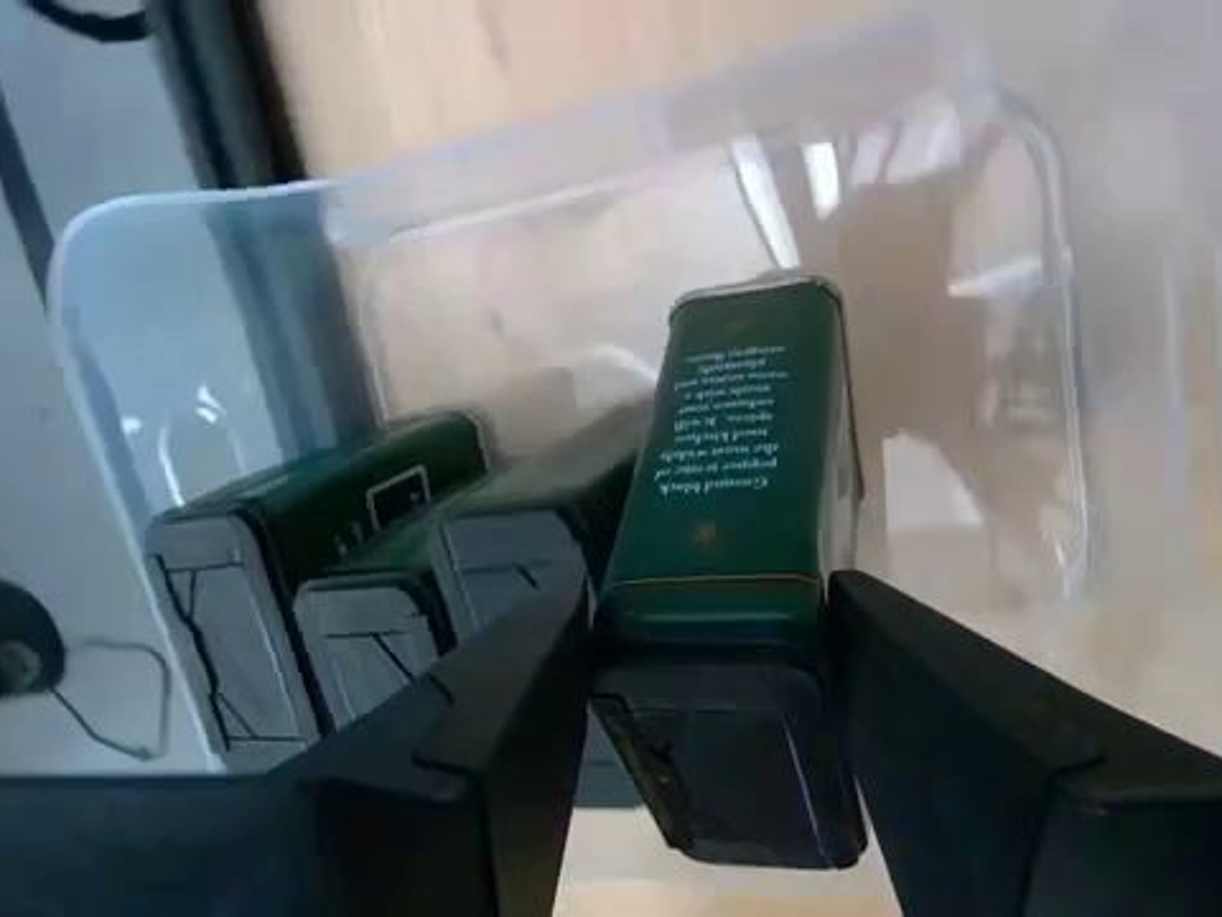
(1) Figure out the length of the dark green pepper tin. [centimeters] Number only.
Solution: 9.3
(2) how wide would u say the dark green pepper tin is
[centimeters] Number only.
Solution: 2.8
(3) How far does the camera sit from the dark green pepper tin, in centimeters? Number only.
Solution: 10.9
